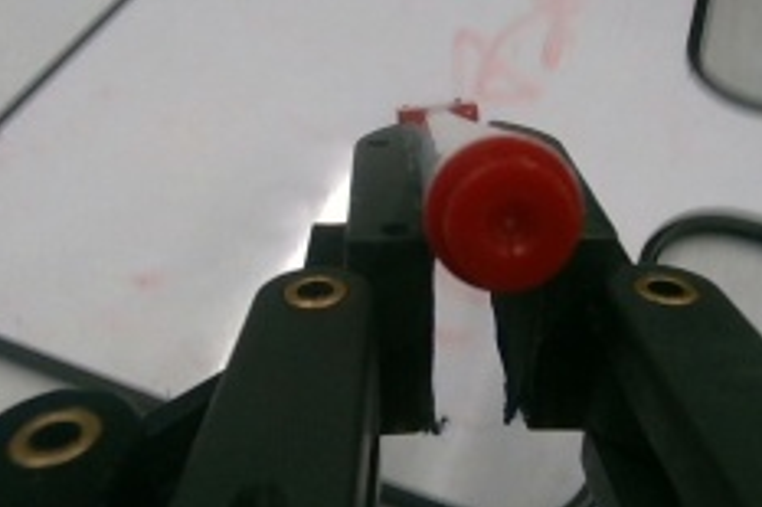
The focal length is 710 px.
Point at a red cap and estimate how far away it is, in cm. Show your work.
Pixel: (505, 201)
Opposite edges: (426, 212), (583, 212)
Size in the image = 583 - 426 = 157 px
Physical size ~ 1.7 cm
Distance from the camera = focal length * physical size / size in the image = 710 * 1.7 / 157 = 7.7 cm
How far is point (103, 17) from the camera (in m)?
0.203
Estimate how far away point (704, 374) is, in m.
0.064
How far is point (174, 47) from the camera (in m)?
0.194
